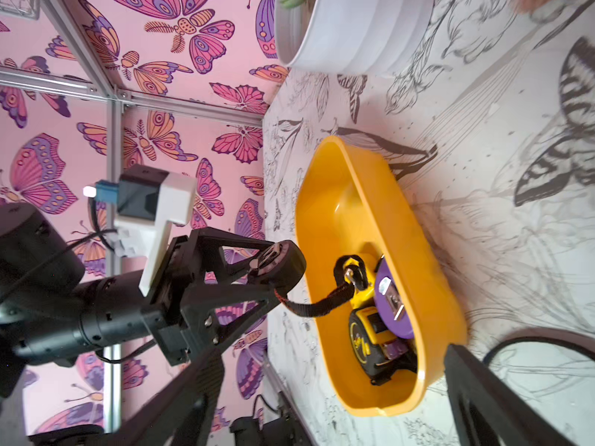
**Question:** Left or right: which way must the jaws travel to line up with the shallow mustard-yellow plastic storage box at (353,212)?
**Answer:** Right.

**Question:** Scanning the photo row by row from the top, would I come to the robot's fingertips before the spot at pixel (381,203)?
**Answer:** No.

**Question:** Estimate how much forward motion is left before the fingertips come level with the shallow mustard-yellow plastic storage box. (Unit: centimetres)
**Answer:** Roughly 24.6 centimeters.

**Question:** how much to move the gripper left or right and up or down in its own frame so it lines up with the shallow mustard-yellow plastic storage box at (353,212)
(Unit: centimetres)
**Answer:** 2.4 centimeters to the right, 5.8 centimeters down.

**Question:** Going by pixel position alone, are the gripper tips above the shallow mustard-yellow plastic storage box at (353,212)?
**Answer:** No.

